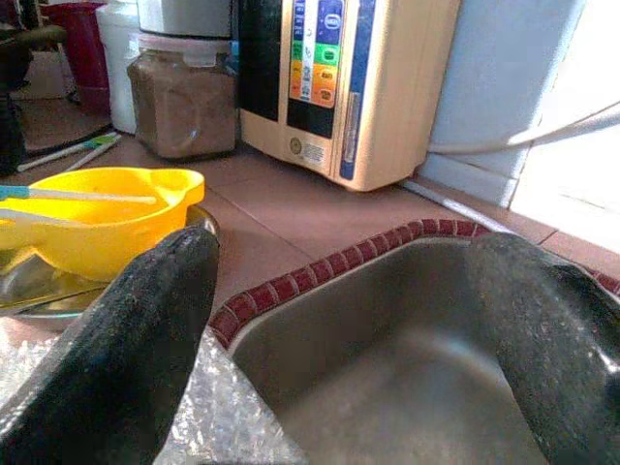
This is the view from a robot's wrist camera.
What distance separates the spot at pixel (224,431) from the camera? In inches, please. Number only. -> 6.0
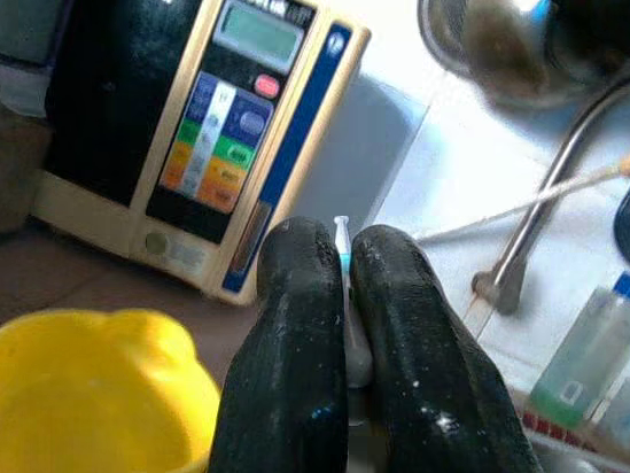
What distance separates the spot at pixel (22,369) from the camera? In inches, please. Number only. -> 7.6
